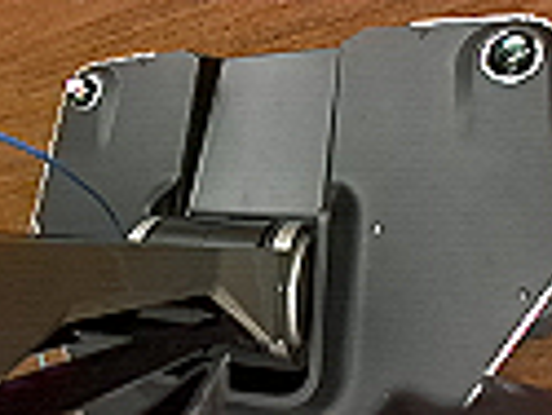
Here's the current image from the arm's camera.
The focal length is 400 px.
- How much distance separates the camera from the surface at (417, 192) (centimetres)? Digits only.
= 40
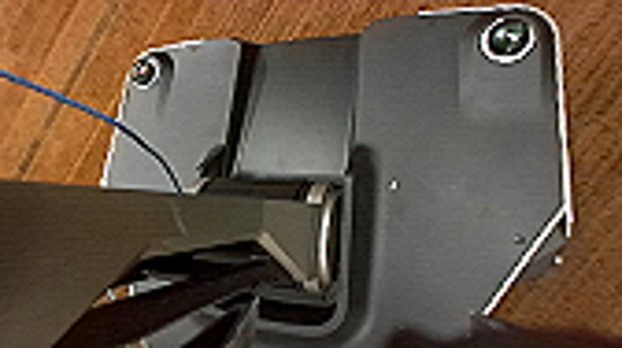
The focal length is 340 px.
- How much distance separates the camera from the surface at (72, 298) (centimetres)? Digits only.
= 13
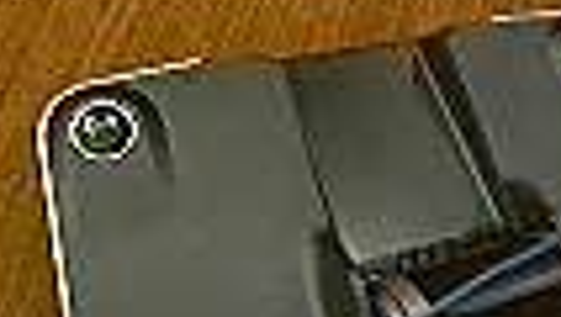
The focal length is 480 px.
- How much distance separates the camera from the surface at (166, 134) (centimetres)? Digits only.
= 45
